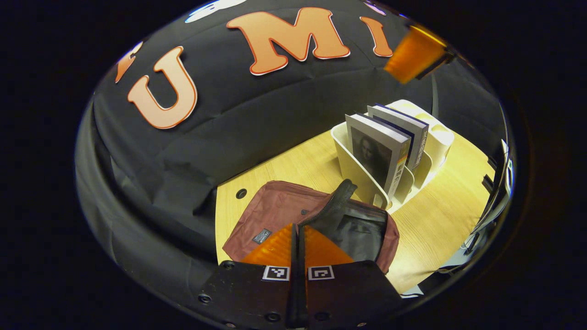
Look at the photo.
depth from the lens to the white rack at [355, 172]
I'd say 33.7 centimeters.
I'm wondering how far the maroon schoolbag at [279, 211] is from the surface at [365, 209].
Around 21.2 centimeters.
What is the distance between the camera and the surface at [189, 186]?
Around 57.5 centimeters.
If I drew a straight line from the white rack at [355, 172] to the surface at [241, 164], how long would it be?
47.4 centimeters
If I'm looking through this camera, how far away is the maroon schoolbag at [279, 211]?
It's about 35.8 centimeters away.
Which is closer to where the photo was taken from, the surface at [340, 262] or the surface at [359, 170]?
Closer: the surface at [340, 262]
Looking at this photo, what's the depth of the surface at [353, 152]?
Roughly 37.6 centimeters from the viewpoint.
